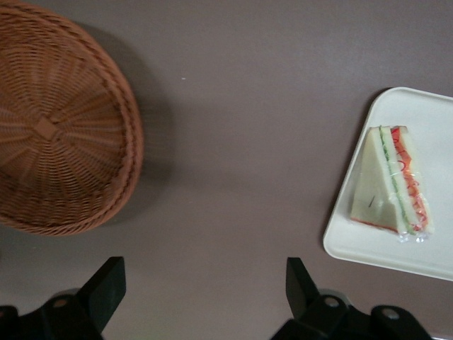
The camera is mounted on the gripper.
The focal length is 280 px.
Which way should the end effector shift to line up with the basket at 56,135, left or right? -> left
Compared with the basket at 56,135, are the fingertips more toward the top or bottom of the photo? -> bottom
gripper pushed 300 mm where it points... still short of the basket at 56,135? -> no
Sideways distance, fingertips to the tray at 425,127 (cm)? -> right: 28 cm
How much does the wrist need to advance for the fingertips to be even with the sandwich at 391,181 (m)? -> 0.16 m
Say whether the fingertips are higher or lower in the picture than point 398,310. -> higher
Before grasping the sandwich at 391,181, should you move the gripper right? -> yes
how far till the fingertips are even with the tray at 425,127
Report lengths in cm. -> 22 cm
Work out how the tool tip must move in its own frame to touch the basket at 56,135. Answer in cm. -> left: 22 cm; up: 7 cm; forward: 23 cm
